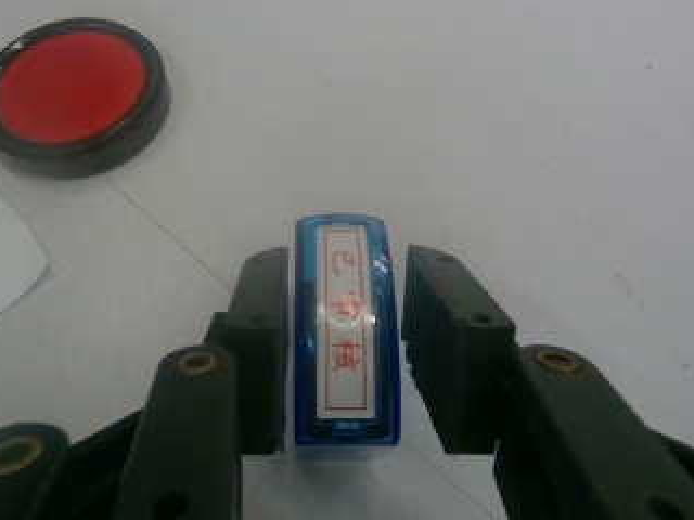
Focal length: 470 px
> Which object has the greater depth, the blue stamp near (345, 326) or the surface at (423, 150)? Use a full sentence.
Given the blue stamp near (345, 326) and the surface at (423, 150), the farther one from the lens is the surface at (423, 150).
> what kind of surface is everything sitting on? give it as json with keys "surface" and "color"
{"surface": "flat, smooth tabletop-like surface", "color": "light grey or off-white"}
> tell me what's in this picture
a dark two-fingered gripper is around a blue stamp with a white label and red chinese characters, with a round red and black object at the upper left and a bit of white paper on the left edge.
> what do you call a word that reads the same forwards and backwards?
a palindrome
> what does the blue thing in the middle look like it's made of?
shiny, see-through plastic
